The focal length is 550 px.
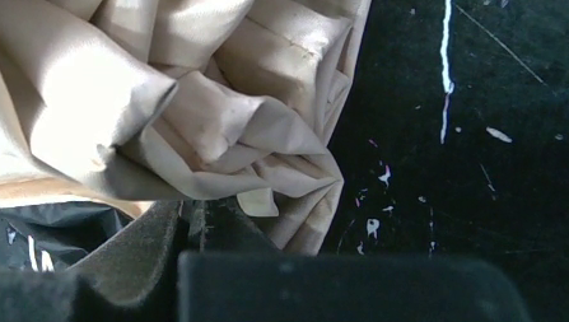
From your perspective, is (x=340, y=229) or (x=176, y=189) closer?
(x=176, y=189)

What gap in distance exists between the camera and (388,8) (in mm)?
106

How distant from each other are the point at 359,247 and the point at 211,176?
46mm

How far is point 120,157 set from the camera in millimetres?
86

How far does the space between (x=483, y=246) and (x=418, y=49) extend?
40 millimetres

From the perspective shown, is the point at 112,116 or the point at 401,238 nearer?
the point at 112,116

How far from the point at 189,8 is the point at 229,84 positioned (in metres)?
0.021

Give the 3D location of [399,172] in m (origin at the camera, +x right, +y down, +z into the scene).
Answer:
(0.023, 0.002, 0.117)

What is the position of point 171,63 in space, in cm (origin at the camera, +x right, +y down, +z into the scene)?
(-2.0, -1.7, 9.5)

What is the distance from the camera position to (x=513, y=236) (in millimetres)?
107

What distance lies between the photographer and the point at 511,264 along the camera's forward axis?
109mm

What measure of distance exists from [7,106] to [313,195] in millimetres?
65

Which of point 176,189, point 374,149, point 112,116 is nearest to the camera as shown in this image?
point 112,116

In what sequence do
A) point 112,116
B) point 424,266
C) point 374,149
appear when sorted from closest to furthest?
point 424,266 → point 112,116 → point 374,149

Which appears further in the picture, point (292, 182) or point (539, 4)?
point (292, 182)

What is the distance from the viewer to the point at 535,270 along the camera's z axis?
107mm

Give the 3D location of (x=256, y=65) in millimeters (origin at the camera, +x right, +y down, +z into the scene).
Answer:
(-6, -18, 104)

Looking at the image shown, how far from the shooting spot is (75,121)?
8.2 centimetres

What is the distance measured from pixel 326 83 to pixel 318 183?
0.023m

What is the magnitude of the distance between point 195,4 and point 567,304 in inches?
3.32

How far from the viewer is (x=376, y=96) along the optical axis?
11.5cm

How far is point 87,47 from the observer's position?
0.259 ft

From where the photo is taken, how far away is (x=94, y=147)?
82 mm
